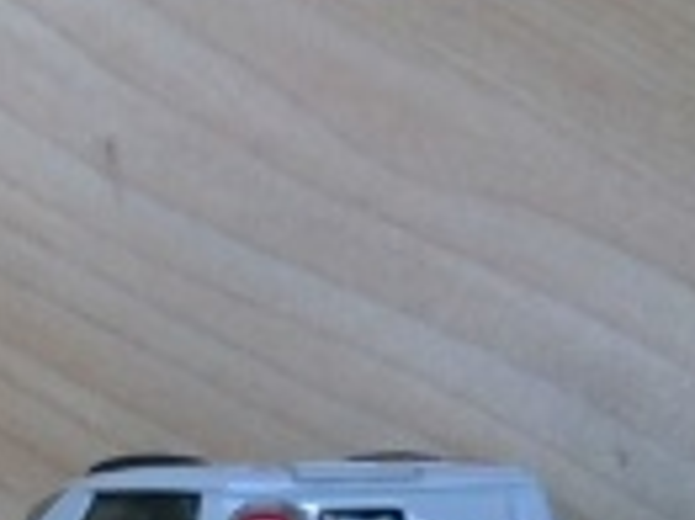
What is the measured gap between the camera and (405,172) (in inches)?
6.58

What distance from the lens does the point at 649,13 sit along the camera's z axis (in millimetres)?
182

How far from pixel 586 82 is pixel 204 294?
2.55 inches

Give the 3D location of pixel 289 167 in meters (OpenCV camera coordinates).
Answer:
(-0.009, -0.013, 0.165)

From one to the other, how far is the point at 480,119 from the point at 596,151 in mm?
17

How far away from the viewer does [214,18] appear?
0.17 metres

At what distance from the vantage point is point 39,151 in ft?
0.53

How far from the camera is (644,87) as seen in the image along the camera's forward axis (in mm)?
177

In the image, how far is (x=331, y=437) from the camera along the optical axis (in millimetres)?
150

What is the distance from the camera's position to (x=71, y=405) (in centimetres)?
14.8

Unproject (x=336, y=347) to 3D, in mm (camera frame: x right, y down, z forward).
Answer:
(-2, 12, 155)

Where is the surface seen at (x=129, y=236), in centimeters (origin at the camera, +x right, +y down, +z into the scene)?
(-3.0, -0.3, 15.8)

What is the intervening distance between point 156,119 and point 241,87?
13mm

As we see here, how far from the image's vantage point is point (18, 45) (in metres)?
0.17

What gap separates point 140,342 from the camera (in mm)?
153

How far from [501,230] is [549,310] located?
0.01 m
